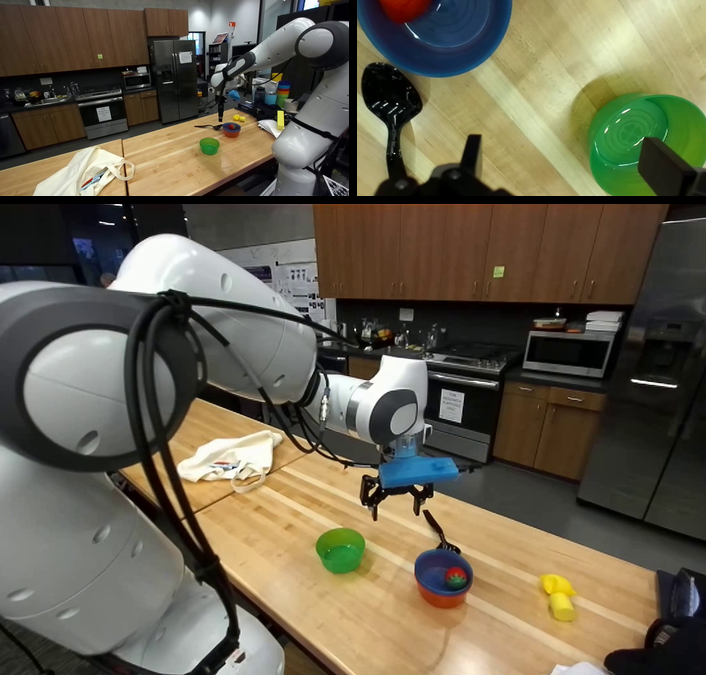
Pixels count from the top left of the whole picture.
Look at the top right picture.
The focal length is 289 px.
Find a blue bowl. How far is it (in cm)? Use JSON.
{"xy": [453, 58], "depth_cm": 25.7}
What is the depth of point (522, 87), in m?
0.31
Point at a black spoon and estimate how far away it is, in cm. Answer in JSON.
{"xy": [393, 139], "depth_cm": 30.3}
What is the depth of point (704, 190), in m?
0.10
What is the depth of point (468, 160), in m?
0.12
